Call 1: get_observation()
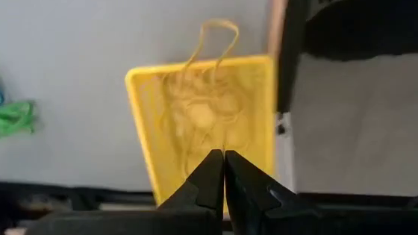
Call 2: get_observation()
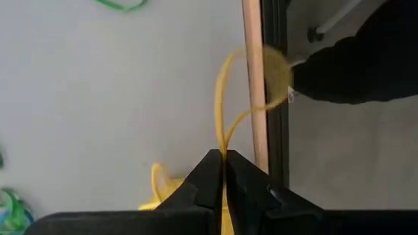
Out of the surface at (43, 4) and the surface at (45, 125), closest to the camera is the surface at (43, 4).
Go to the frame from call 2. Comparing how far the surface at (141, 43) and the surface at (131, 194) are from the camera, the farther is the surface at (131, 194).
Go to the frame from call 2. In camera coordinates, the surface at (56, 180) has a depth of 0.267 m.
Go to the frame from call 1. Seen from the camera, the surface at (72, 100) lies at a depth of 0.253 m.
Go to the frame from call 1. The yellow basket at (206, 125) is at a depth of 0.260 m.
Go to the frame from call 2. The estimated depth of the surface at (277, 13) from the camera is 0.206 m.
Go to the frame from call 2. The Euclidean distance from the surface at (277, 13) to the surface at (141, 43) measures 0.123 m.
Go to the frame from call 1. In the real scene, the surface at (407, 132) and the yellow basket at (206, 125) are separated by 0.221 m, point to point.
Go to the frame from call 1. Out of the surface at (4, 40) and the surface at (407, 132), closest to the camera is the surface at (4, 40).
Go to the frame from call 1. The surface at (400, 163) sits 0.287 m from the camera.
